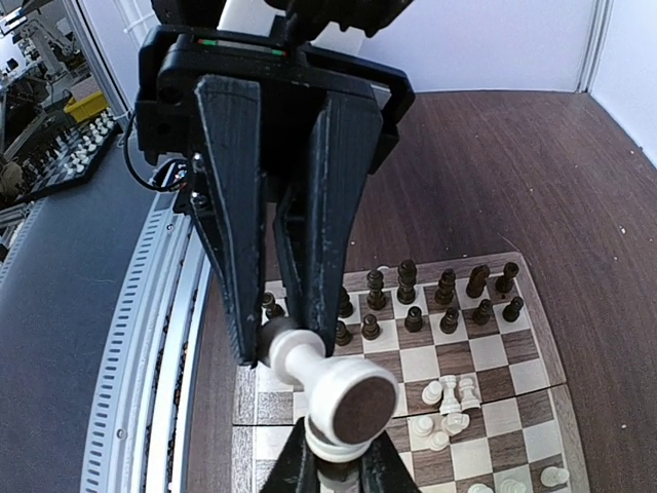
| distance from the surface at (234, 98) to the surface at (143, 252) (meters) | 0.410 |
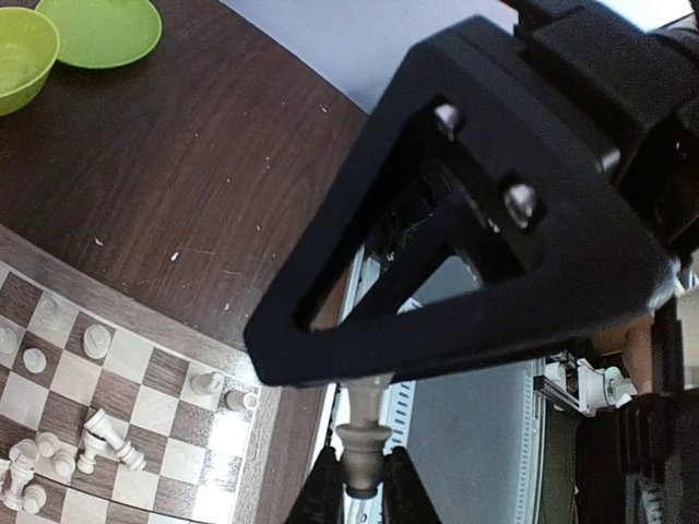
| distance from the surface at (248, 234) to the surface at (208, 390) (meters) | 0.159 |
